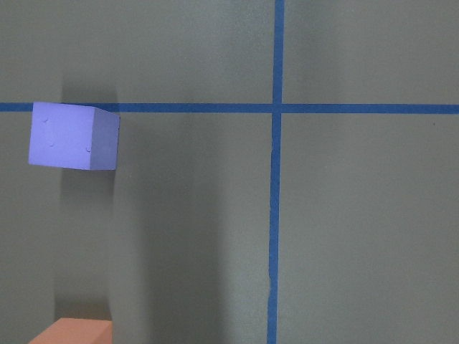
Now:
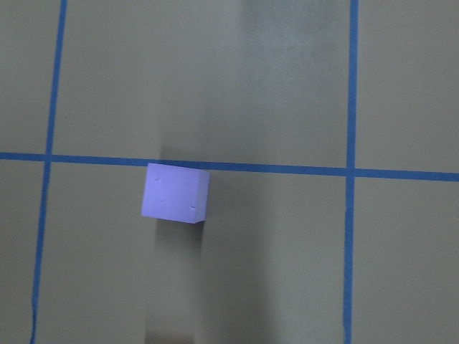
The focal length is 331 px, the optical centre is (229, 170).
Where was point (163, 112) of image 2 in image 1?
[63, 46]
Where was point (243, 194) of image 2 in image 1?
[158, 138]
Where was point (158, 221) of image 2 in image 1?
[61, 172]
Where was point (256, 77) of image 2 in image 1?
[168, 0]
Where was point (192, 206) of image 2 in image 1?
[87, 149]
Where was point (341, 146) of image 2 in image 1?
[266, 79]
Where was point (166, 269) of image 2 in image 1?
[75, 226]
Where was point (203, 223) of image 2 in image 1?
[114, 172]
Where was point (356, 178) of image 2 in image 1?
[283, 115]
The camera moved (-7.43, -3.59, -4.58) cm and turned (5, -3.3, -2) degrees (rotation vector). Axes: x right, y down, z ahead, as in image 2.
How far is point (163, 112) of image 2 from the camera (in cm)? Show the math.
Same point in image 1: (63, 46)
Lens distortion: small
With the camera's turn undone = (63, 46) rotated by (-5, 3.3, 2) degrees = (94, 76)
Parallax in x = 94 − 163 = -69 px
Pixels from centre = 94 − 229 = -135 px
Depth = (focal length × move right − pixels from centre × move ahead) ÷ parallax = (331 × (-7.43) − (-135) × (-4.58)) ÷ (-69) = (-2459.33 − 618.3) ÷ (-69) = -3077.63 ÷ (-69) = 44.6 cm
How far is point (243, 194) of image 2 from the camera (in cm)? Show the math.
Same point in image 1: (158, 138)
Lens distortion: small
With the camera's turn undone = (158, 138) rotated by (-5, 3.3, 2) degrees = (179, 165)
Parallax in x = 179 − 243 = -64 px
Pixels from centre = 179 − 229 = -50 px
Depth = (focal length × move right − pixels from centre × move ahead) ÷ parallax = (331 × (-7.43) − (-50) × (-4.58)) ÷ (-64) = (-2459.33 − 229) ÷ (-64) = -2688.33 ÷ (-64) = 42.0 cm
